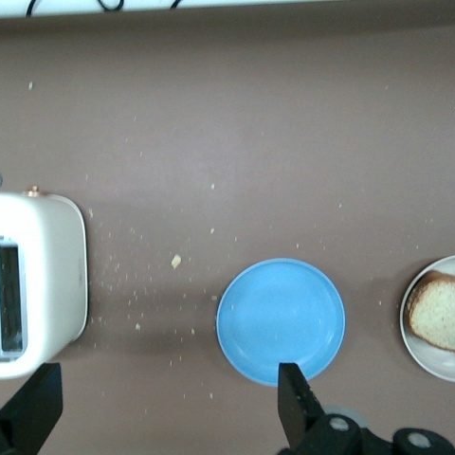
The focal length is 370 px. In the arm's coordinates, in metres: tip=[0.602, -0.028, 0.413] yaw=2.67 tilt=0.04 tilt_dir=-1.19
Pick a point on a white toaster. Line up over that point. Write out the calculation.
White toaster: at (13, 289)
Where the gripper would land: (196, 253)
Gap right in the picture ≈ -0.220 m
Gap up in the picture ≈ -0.024 m
Picture right, in the arm's axes = (cos(yaw), sin(yaw)) = (cos(2.67), sin(2.67)) = (-0.891, 0.454)
Picture up, in the arm's axes = (-sin(yaw), cos(yaw)) = (-0.454, -0.891)
Move = gap right × picture right + gap up × picture up = -0.220 × (-0.891, 0.454) + (-0.024) × (-0.454, -0.891) = (0.207, -0.078) m
Target = tip + move = (0.602, -0.028) + (0.207, -0.078) = (0.809, -0.106) m
Distance to move = √(0.207² + (-0.078)²) = 0.221 m
Lined up already (within 0.02 m)? 0.221 ≥ 0.02, so no
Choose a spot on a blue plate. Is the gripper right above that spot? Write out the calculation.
Blue plate: at (281, 313)
Where the gripper would land: (196, 253)
Gap right in the picture ≈ 0.134 m
Gap up in the picture ≈ -0.096 m
Picture right, in the arm's axes = (cos(yaw), sin(yaw)) = (cos(2.67), sin(2.67)) = (-0.891, 0.454)
Picture up, in the arm's axes = (-sin(yaw), cos(yaw)) = (-0.454, -0.891)
Move = gap right × picture right + gap up × picture up = 0.134 × (-0.891, 0.454) + (-0.096) × (-0.454, -0.891) = (-0.076, 0.146) m
Target = tip + move = (0.602, -0.028) + (-0.076, 0.146) = (0.526, 0.118) m
Distance to move = √((-0.076)² + 0.146²) = 0.165 m
Lined up (within 0.02 m)? 0.165 ≥ 0.02, so no
